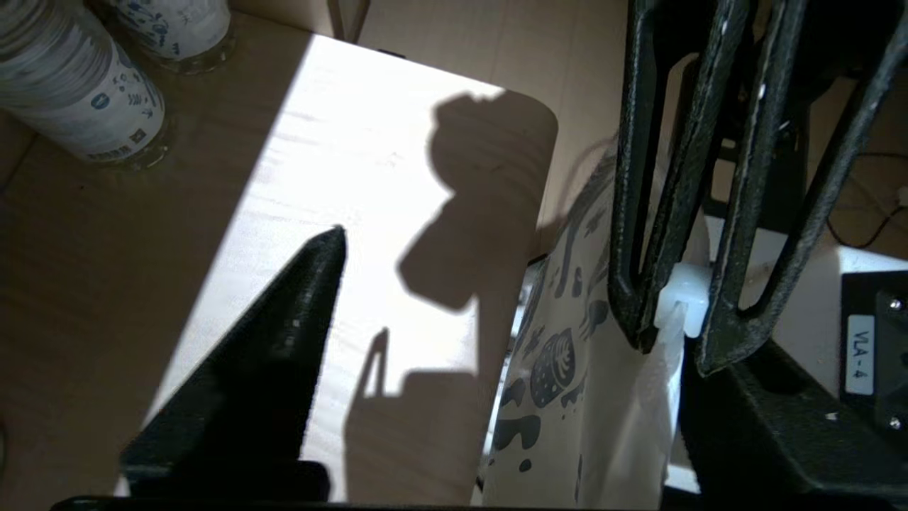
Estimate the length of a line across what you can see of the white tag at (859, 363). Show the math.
True size ~ 4.0 cm
Opposite edges: (859, 394), (861, 314)
Apparent size = sqrt((861 - 859)**2 + (394 - 314)**2) = 80 px
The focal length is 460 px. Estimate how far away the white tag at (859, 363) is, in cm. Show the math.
Depth = focal length * true size / apparent size = 460 * 4.0 / 80 = 23.0 cm
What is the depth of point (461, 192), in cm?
33.1
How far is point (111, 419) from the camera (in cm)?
26.9
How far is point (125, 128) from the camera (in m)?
0.273
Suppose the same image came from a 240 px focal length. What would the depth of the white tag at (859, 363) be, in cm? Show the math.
Depth = focal length * true size / apparent size = 240 * 4.0 / 80 = 12.0 cm
